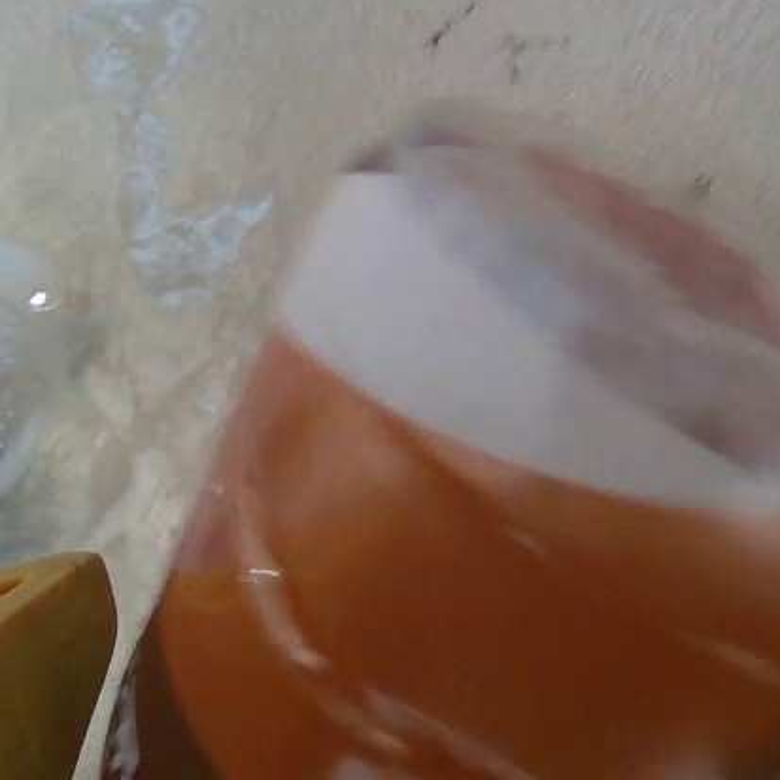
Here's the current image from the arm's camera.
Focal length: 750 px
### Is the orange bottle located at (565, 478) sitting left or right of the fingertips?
right

